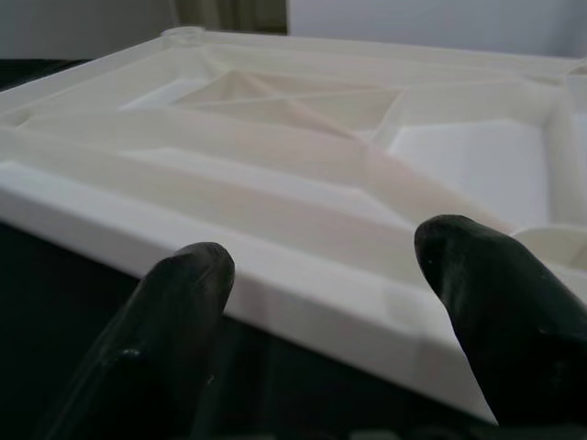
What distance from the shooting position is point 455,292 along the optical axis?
82 mm

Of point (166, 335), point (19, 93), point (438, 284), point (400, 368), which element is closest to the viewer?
point (166, 335)

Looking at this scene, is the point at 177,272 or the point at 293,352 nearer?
the point at 177,272

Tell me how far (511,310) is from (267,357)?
112 mm

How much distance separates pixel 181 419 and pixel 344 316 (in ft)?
0.246

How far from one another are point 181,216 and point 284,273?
0.211 feet

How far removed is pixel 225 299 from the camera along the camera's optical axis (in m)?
0.097

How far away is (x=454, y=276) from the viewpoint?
0.270 feet

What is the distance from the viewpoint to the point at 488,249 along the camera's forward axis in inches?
2.99

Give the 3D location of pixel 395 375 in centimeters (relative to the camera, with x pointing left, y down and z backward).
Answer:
(-3.7, 5.8, -13.3)

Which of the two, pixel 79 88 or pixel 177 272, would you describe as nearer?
pixel 177 272

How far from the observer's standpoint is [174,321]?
0.067 meters

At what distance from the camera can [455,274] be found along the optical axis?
0.082 metres

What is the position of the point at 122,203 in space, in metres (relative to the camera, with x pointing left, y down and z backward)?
(0.082, -0.005, -0.176)

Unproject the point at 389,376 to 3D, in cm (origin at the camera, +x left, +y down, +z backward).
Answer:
(-3.5, 6.0, -13.6)

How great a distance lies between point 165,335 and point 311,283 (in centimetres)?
7.7

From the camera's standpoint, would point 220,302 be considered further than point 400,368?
No

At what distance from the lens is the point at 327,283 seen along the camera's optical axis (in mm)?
135

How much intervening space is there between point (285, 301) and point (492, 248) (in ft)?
0.273

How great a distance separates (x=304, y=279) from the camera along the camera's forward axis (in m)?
0.136

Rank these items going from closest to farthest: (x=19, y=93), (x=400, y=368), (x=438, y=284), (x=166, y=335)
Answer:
(x=166, y=335), (x=438, y=284), (x=400, y=368), (x=19, y=93)

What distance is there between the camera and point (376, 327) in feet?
0.419

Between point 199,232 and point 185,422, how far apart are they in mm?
97
